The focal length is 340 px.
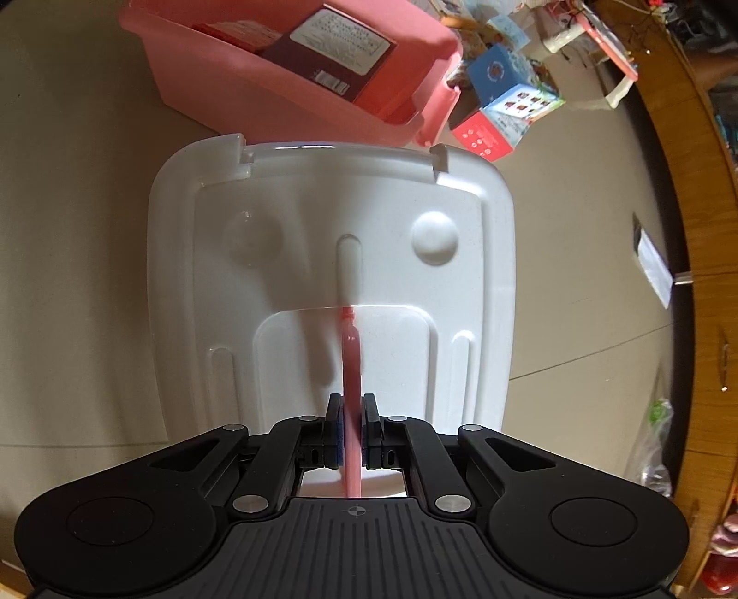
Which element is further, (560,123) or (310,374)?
(560,123)

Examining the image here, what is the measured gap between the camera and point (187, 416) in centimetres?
14.3

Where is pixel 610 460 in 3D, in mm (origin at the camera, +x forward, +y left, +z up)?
(619, -640, -342)

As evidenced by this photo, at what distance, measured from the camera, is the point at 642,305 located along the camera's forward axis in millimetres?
673

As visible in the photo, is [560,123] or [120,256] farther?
[560,123]

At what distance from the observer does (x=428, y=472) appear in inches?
2.69

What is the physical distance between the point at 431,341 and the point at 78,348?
1.190 feet

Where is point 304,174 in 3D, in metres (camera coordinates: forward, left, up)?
(0.134, 0.020, 0.061)

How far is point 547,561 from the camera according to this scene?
1.51 inches

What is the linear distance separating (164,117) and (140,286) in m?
0.212

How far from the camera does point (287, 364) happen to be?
0.493 feet

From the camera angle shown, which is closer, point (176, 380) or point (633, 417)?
point (176, 380)

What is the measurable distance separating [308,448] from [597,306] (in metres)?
0.713

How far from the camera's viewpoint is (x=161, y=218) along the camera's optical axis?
12.4 cm

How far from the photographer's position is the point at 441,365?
0.167 m

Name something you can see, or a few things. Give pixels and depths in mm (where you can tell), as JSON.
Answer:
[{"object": "bin", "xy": [258, 87]}, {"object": "white lid", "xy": [461, 322], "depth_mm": 162}]

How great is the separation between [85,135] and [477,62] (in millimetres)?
513

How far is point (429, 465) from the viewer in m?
0.072
